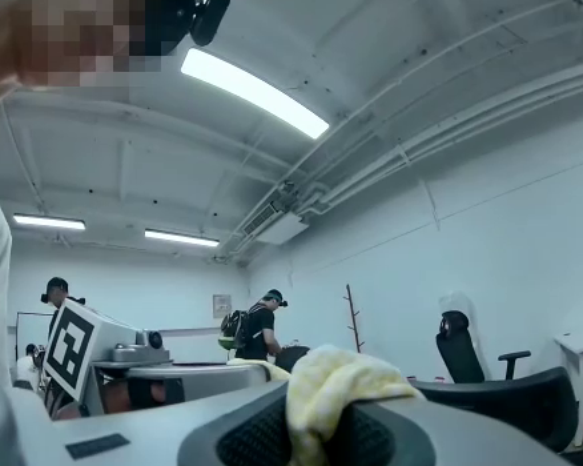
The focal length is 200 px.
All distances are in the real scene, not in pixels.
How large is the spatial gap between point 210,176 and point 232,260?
7.890ft

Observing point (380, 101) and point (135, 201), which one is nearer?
point (380, 101)

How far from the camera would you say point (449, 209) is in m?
1.740

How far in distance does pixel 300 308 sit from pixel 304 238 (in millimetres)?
1195

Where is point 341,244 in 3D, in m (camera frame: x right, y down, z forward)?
(0.707, 0.149, 2.798)

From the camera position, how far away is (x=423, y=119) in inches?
80.90

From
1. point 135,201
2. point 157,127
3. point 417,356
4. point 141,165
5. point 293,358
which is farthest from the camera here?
point 135,201

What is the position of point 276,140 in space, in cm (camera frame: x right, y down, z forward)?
(-20.4, -116.7, 251.8)

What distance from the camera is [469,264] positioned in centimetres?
145.5

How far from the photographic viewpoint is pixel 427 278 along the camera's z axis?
1741mm

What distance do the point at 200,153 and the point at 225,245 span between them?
2338 mm

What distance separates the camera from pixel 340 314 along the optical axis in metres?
2.503

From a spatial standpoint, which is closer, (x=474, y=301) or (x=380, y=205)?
(x=474, y=301)

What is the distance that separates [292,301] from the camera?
11.089ft

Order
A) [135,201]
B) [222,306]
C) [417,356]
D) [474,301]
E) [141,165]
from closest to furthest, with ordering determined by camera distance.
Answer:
[474,301] → [417,356] → [141,165] → [135,201] → [222,306]

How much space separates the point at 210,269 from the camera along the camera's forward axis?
4.385m

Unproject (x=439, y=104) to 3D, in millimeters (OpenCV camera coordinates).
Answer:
(1670, -1626, 1898)

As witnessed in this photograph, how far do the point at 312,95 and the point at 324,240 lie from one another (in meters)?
1.954

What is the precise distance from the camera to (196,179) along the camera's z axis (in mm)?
2868

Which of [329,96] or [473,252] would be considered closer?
[473,252]

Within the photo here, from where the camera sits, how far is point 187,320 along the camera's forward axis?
3.603 metres

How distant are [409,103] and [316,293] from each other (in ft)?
9.081

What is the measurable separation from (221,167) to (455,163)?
9.453ft
